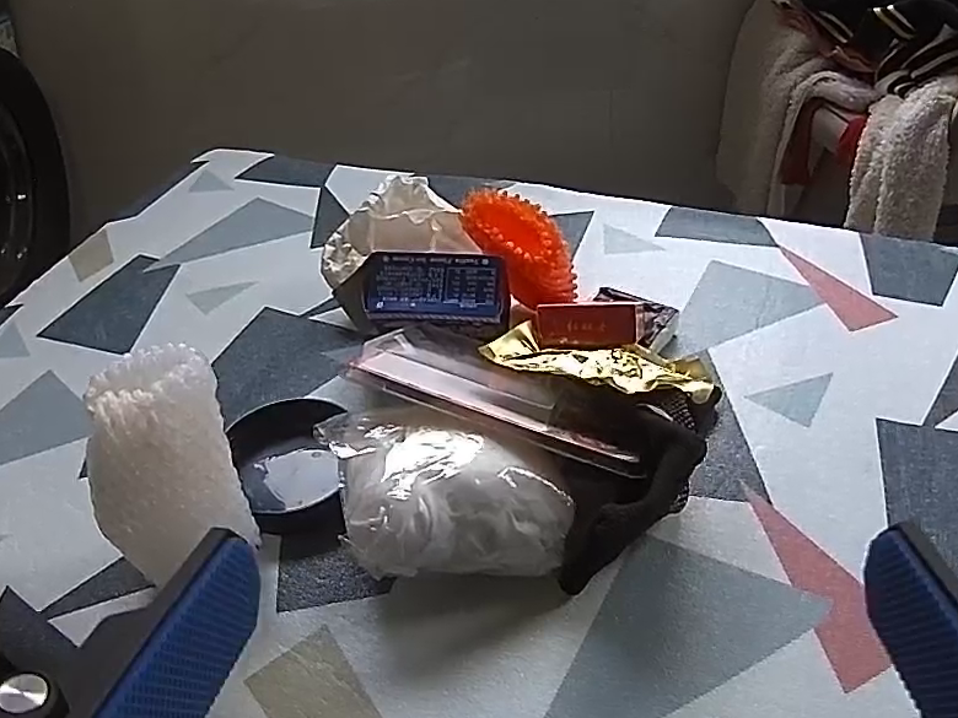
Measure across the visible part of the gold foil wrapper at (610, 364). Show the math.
True size ≈ 12.7 cm
Opposite edges: (494, 340), (715, 387)
Size in the image = sqrt((715 - 494)^2 + (387 - 340)^2) = 226 px
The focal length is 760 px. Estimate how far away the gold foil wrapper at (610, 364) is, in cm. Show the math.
Distance from the camera = focal length * true size / size in the image = 760 * 12.7 / 226 = 42.7 cm
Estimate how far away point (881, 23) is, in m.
1.01
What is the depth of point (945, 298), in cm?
56.7
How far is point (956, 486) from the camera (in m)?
0.40
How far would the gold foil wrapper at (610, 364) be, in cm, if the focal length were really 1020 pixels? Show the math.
Distance from the camera = focal length * true size / size in the image = 1020 * 12.7 / 226 = 57.3 cm
